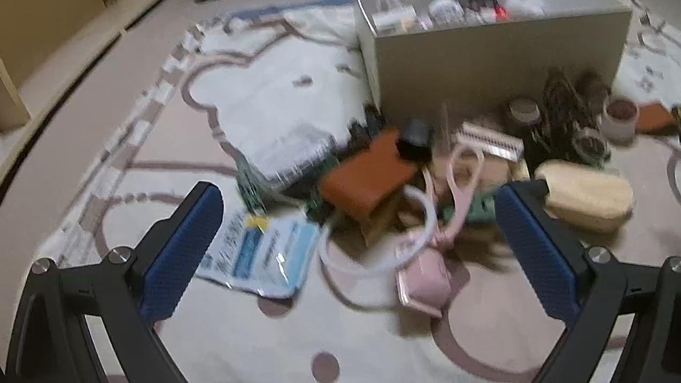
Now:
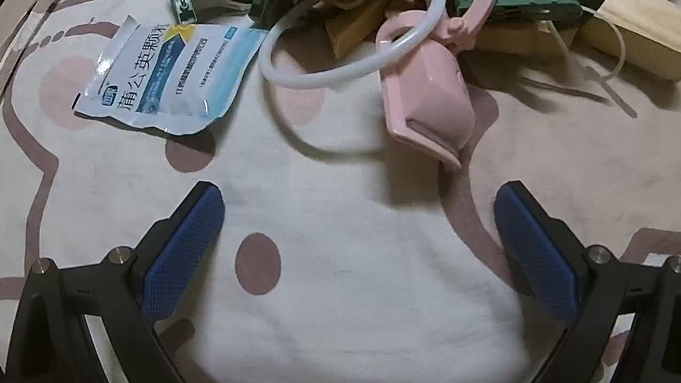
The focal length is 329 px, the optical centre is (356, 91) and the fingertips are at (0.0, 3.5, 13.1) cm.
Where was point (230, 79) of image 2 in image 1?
[299, 262]
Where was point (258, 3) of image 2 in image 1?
[312, 207]
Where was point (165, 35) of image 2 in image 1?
[247, 224]
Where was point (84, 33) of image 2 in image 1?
[169, 202]
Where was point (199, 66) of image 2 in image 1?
[276, 250]
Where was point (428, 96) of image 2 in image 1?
[422, 282]
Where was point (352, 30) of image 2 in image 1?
[377, 229]
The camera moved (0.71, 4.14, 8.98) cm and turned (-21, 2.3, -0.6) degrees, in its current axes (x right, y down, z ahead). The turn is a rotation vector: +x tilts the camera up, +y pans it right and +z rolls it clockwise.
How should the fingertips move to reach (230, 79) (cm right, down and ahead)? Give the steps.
Match in image 1: (299, 262)
Lens distortion: large, but it mostly cancels out here
Without the rotation = (299, 262) rotated by (21, -2.3, 0.6) degrees = (291, 128)
Parallax in x = 291 - 230 = 61 px
Pixels from centre = 291 - 356 = -65 px
Depth = (focal length × move right - pixels from centre × move ahead) / parallax = (329 × 0.71 - (-65) × 8.98) / 61 = (233.59 - (-583.7)) / 61 = 817.29 / 61 = 13.4 cm
Right of the camera ≈ -5.4 cm
Down from the camera ≈ -0.5 cm
From the fingertips = (right, down, depth) - fingertips = (-5.4, -0.5, 13.4) - (0.0, 3.5, 13.1) = (-5.4, -4.0, 0.3) cm
Between the fingers? no
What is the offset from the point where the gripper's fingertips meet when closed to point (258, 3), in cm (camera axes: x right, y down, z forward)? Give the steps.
Match in image 1: (312, 207)
Lens distortion: too large to triangulate
Depth ≈ 15.8 cm
Right of the camera ≈ -5.0 cm
Down from the camera ≈ -4.5 cm
From the fingertips = (right, down, depth) - fingertips = (-5.0, -4.5, 15.8) - (0.0, 3.5, 13.1) = (-5.0, -8.0, 2.7) cm
Between the fingers? no
